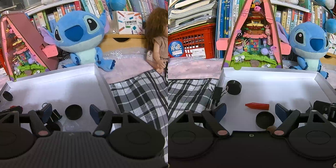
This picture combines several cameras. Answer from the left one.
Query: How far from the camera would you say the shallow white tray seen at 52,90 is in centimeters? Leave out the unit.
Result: 24.4
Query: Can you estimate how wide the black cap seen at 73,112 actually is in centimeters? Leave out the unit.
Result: 3.4
